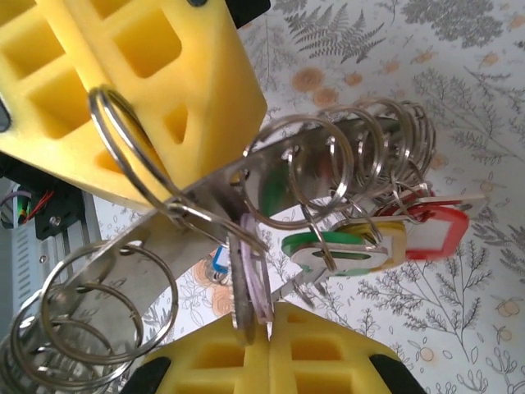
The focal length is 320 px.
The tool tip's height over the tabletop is 19.3 cm.
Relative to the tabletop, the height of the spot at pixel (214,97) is 25.0 cm.
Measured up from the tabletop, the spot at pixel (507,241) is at 0.0 cm.
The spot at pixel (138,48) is 25.7 cm above the tabletop.
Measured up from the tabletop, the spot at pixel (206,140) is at 24.7 cm.
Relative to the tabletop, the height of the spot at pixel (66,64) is 26.1 cm.
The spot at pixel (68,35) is 26.3 cm above the tabletop.
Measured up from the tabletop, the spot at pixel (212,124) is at 24.8 cm.
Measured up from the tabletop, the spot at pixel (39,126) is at 25.7 cm.
